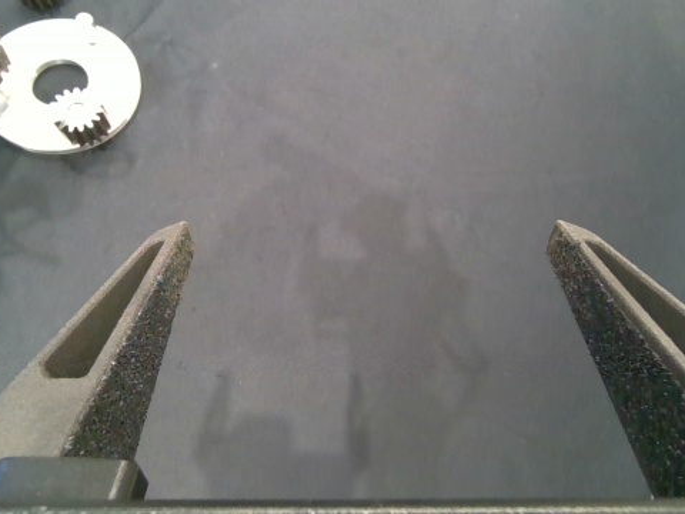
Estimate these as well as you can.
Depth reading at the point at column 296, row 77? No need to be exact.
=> approx. 46 centimeters
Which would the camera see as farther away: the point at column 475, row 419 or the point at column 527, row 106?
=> the point at column 527, row 106
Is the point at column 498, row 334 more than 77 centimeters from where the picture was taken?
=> nope
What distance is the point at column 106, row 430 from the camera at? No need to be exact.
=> approx. 8 centimeters
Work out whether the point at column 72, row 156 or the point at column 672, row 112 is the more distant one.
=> the point at column 672, row 112
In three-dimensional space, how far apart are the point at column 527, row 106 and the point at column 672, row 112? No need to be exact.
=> approx. 18 centimeters
